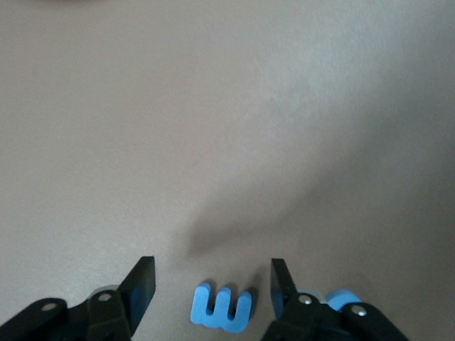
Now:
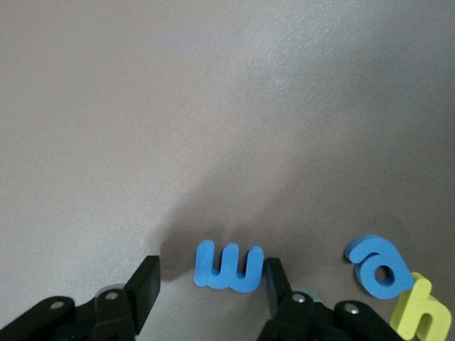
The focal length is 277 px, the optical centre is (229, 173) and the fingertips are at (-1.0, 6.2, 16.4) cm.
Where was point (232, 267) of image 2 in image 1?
[224, 309]
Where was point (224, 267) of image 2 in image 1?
[217, 308]
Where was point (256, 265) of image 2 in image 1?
[244, 308]
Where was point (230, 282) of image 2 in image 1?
[221, 322]
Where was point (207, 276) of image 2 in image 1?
[201, 315]
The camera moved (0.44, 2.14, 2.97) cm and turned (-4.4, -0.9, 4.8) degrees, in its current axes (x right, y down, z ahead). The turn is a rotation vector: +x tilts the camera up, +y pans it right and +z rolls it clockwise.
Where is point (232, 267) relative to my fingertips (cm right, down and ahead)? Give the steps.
Match in image 1: (224, 309)
Lens distortion: small, but the point shifts too little to triangulate reliably
Depth by eye: about 14.8 cm
Right of the camera = (x - centre x) * depth / focal length = (232 - 229) * 14.8 / 277 = 0.2 cm
Down from the camera = (y - centre y) * depth / focal length = (267 - 173) * 14.8 / 277 = 5.0 cm
From the fingertips = (right, down, depth) - fingertips = (0.2, 5.0, 14.8) - (-1.0, 6.2, 16.4) = (1.2, -1.2, -1.6) cm
Would closing now pinch that exact spot? maybe
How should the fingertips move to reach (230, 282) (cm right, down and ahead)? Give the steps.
Match in image 1: (221, 322)
Lens distortion: small, but the point shifts too little to triangulate reliably
Depth by eye: about 14.8 cm
Right of the camera = (x - centre x) * depth / focal length = (230 - 229) * 14.8 / 277 = 0.1 cm
Down from the camera = (y - centre y) * depth / focal length = (282 - 173) * 14.8 / 277 = 5.8 cm
From the fingertips = (right, down, depth) - fingertips = (0.1, 5.8, 14.8) - (-1.0, 6.2, 16.4) = (1.1, -0.4, -1.6) cm
Would closing now pinch that exact spot? yes
